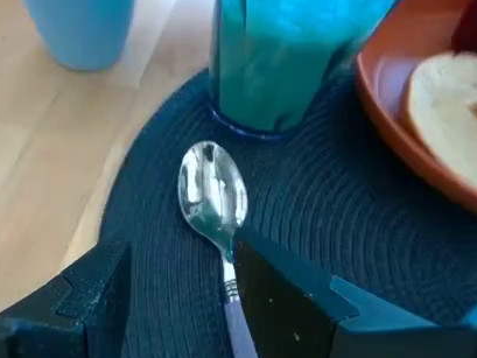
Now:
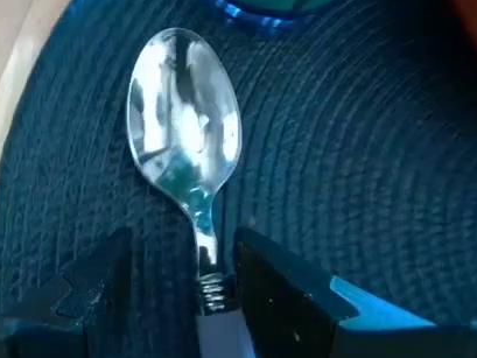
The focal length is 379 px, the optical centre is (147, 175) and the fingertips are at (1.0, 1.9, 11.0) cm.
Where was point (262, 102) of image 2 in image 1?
[261, 184]
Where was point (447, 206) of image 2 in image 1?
[390, 250]
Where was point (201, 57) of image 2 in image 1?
[221, 154]
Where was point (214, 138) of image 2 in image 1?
[230, 196]
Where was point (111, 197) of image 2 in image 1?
[168, 238]
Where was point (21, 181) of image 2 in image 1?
[113, 227]
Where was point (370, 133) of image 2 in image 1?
[333, 203]
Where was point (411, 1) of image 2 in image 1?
[352, 125]
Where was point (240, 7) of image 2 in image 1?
[244, 129]
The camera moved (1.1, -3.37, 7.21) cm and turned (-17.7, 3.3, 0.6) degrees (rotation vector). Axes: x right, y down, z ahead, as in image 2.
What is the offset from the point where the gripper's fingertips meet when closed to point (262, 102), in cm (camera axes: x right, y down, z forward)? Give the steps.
Match in image 1: (261, 184)
Lens distortion: small
Without the rotation = (261, 184) rotated by (17.7, -3.3, -0.6) degrees = (241, 64)
Parallax in y = 64 - 102 = -38 px
Pixels from centre = 64 - 175 = -111 px
Depth = (focal length × move down - pixels from centre × move ahead) / parallax = (379 × (-3.37) - (-111) × 7.21) / (-38) = (-1277.23 - (-800.31)) / (-38) = -476.92 / (-38) = 12.6 cm
Right of the camera = (x - centre x) × depth / focal length = (262 - 147) × 12.6 / 379 = 3.8 cm
Down from the camera = (y - centre y) × depth / focal length = (102 - 175) × 12.6 / 379 = -2.4 cm
From the fingertips = (right, down, depth) - fingertips = (3.8, -2.4, 12.6) - (1.0, 1.9, 11.0) = (2.8, -4.3, 1.6) cm
Between the fingers? no
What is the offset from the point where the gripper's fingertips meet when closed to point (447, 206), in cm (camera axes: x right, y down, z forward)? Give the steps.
Match in image 1: (390, 250)
Lens distortion: small
Without the rotation = (390, 250) rotated by (17.7, -3.3, -0.6) degrees = (358, 129)
Parallax in x = 358 - 447 = -89 px
Pixels from centre = 358 - 147 = 211 px
Depth = (focal length × move right - pixels from centre × move ahead) / parallax = (379 × 1.1 - 211 × 7.21) / (-89) = (416.9 - 1521.31) / (-89) = -1104.41 / (-89) = 12.4 cm
Right of the camera ≈ 10.0 cm
Down from the camera ≈ 1.1 cm
From the fingertips = (right, down, depth) - fingertips = (10.0, 1.1, 12.4) - (1.0, 1.9, 11.0) = (9.0, -0.8, 1.4) cm
Between the fingers? no
